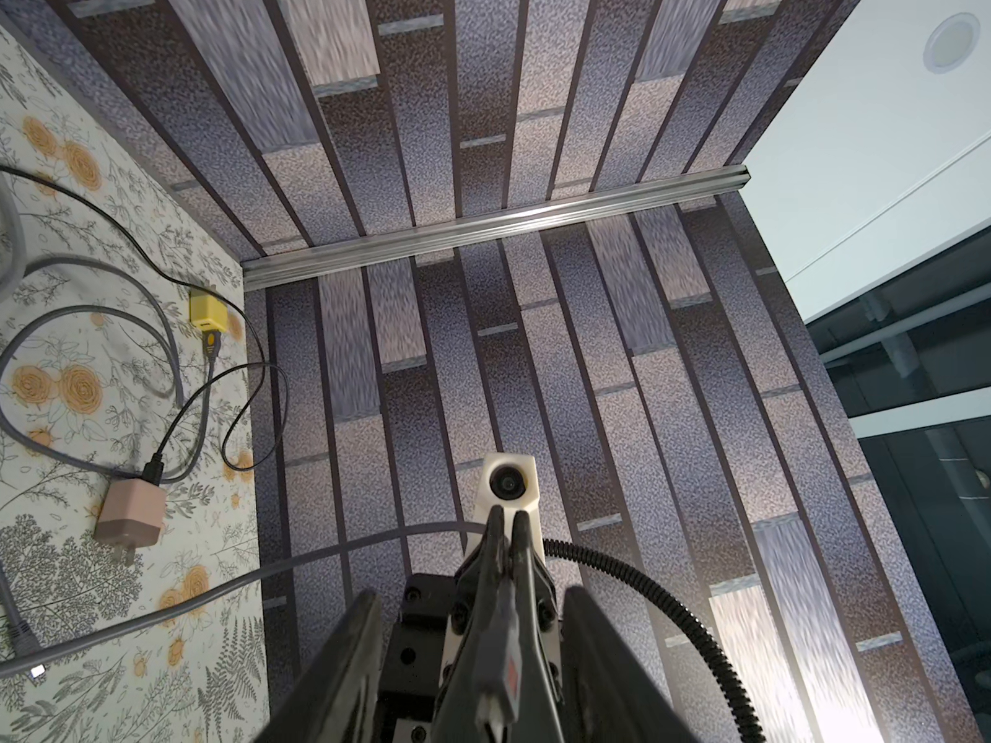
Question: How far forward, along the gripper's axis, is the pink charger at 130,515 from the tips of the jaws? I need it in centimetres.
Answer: ~18.9 centimetres

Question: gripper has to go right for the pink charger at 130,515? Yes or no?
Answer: no

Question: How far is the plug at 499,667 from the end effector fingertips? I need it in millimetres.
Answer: ~16 millimetres

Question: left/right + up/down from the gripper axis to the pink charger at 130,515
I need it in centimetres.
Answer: left: 27.2 centimetres, then down: 16.3 centimetres

